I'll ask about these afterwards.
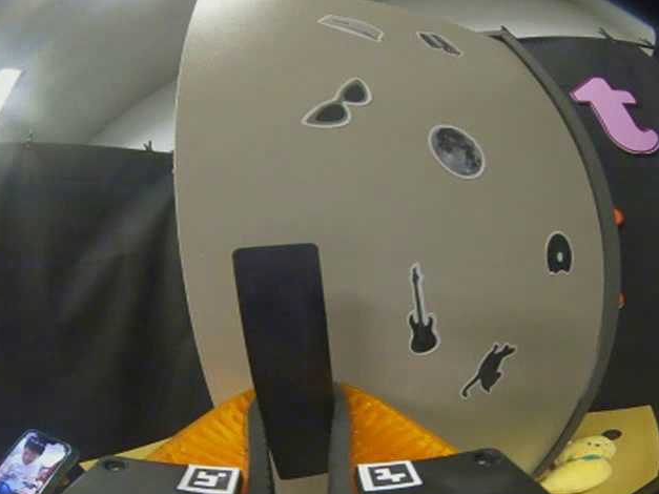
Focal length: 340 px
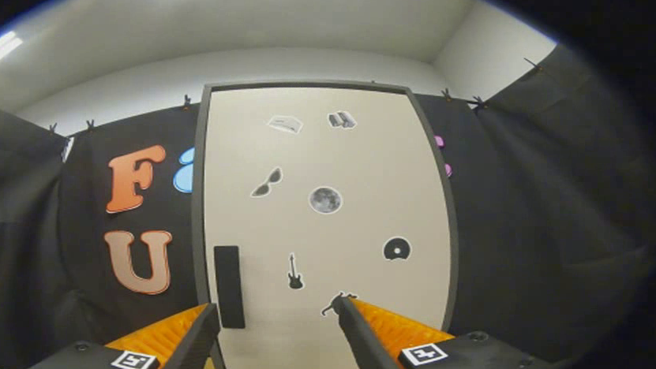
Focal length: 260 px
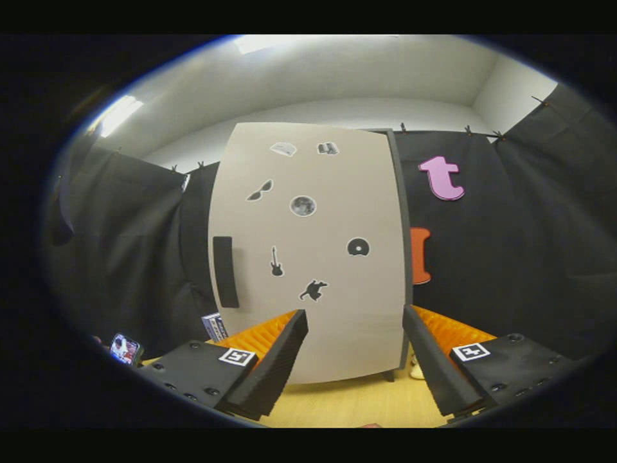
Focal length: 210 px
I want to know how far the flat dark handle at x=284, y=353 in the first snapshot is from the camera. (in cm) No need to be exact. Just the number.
10

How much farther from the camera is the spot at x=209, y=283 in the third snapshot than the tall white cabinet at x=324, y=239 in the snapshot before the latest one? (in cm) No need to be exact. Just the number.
82

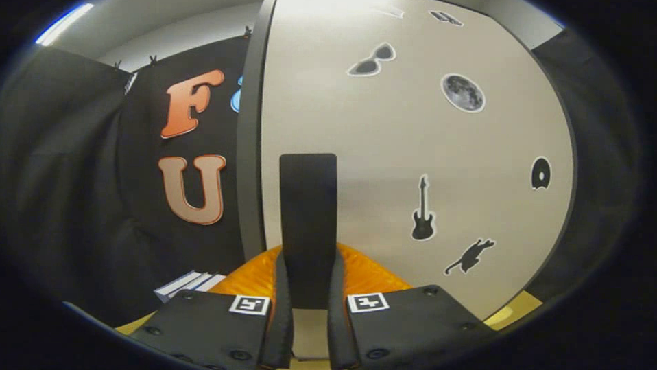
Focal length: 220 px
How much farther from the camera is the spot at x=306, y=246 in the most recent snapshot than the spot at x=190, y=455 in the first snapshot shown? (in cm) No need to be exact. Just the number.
5

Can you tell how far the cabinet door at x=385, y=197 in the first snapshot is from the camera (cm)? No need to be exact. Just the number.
16

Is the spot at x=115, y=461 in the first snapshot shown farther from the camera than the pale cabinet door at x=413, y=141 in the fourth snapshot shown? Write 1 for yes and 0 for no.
0

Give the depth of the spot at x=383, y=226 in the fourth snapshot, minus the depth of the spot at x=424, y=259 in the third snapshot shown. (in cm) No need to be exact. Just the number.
-65

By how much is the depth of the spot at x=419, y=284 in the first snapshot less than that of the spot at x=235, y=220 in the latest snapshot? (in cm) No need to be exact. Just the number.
46

